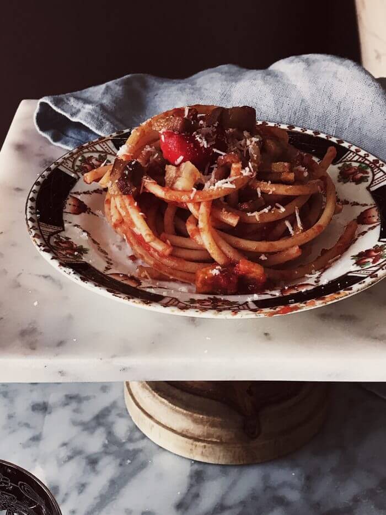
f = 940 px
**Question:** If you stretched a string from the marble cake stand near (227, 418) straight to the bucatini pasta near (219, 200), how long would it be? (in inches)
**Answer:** 5.9

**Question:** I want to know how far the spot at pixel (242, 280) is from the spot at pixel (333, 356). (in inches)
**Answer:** 2.2

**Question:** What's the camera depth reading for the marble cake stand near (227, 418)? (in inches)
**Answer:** 21.8

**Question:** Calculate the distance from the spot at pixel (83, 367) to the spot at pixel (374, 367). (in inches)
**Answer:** 5.4

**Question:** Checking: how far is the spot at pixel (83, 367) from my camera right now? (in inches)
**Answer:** 17.4

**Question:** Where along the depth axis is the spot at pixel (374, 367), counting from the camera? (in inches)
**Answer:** 17.4

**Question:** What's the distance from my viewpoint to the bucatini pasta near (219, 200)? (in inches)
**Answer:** 18.6

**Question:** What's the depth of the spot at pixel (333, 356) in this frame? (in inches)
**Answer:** 17.3

